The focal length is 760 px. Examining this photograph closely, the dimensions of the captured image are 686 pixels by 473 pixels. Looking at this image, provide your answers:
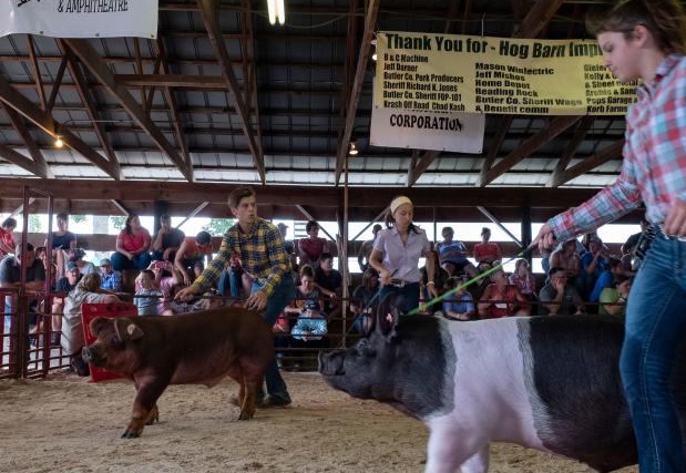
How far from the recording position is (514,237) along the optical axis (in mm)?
16439

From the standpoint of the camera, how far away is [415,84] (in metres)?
7.73

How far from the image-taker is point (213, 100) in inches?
609

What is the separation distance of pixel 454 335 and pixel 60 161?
16.0 metres

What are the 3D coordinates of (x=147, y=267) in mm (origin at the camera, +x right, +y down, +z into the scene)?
(-2787, 445, 11046)

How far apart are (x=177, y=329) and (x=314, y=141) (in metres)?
12.1

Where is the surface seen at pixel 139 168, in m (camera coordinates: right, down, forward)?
(-4.60, -1.53, 17.46)

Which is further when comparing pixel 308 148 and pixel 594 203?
pixel 308 148

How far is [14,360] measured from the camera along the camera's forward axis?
27.5ft

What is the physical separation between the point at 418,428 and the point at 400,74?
4054 millimetres

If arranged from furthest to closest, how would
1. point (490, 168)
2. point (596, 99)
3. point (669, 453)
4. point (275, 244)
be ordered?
point (490, 168) > point (596, 99) > point (275, 244) > point (669, 453)

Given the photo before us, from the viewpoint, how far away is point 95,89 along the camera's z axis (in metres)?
15.2

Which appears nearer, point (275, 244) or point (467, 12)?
point (275, 244)

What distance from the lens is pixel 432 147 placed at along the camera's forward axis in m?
8.45

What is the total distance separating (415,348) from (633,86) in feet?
18.6

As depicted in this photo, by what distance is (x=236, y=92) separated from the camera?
1196 cm

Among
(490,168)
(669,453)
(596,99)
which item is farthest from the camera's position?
(490,168)

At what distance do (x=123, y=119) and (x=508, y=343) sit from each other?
47.9 feet

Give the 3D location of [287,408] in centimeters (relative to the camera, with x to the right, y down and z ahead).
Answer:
(-43, 135, 600)

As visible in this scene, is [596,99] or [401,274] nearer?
[401,274]

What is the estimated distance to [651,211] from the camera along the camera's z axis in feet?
7.08

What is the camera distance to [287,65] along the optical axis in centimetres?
1411

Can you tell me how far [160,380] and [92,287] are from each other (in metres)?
3.69
